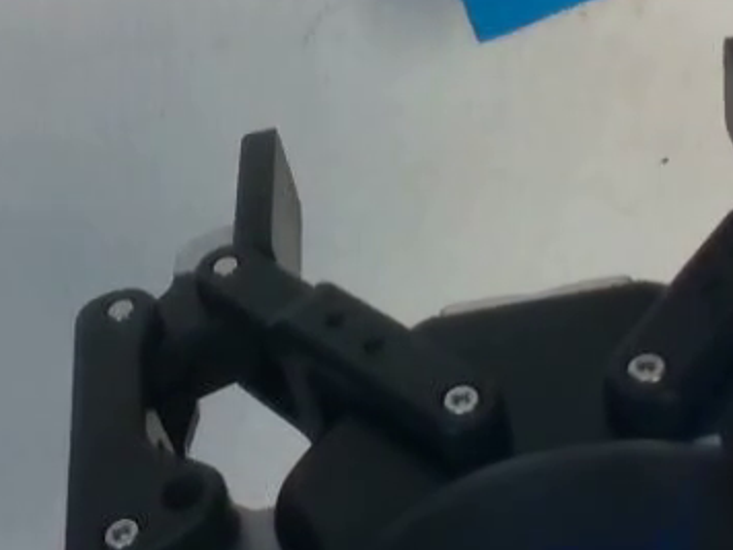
The actual distance between the point at (305, 23) and the point at (653, 147) is close to 12 centimeters.
The distance from the camera to the point at (431, 159) comes out to 41 centimeters.
Along the camera's viewing axis, the point at (421, 3) is 38 centimeters out.
